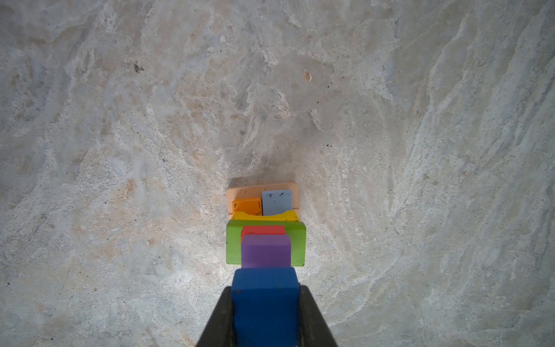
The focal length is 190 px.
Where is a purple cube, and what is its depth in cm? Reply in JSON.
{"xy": [264, 249], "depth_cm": 12.2}
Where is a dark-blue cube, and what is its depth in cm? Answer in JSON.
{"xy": [264, 288], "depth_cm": 9.1}
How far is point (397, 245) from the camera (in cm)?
22.5
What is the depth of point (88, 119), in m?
0.21
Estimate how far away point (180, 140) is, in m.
0.21
